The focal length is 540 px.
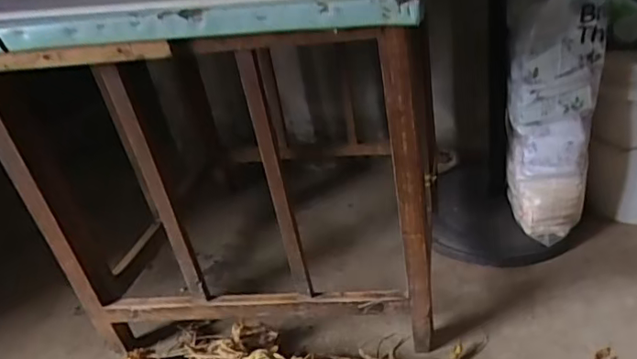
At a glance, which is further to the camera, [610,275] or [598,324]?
[610,275]

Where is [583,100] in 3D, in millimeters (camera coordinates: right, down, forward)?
(514, -155, 994)

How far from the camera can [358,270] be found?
4.020 feet

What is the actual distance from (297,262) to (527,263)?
20.21 inches

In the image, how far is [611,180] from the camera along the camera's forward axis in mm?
1156

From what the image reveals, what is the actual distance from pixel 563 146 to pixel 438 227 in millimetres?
340

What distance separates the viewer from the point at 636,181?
42.98 inches

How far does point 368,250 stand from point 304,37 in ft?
2.038

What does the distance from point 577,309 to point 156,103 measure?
1.151 metres

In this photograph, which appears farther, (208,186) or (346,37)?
(208,186)

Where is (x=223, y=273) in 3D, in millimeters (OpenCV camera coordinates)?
(-207, 213, 1270)

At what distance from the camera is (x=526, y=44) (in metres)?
0.999

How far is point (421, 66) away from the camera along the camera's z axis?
820mm

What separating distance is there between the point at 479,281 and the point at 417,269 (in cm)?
29.6

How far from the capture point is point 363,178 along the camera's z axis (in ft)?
5.281

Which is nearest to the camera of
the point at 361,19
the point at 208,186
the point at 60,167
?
the point at 361,19

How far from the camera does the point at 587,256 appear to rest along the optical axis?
1.098m

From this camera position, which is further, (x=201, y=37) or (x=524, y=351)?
(x=524, y=351)

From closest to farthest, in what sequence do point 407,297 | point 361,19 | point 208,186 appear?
point 361,19
point 407,297
point 208,186

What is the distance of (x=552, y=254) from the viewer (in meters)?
1.113

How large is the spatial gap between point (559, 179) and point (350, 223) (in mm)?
543

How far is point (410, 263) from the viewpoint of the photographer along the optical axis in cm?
85.8

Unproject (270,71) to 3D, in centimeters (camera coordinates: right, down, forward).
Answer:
(-11.2, -27.0, 141.9)
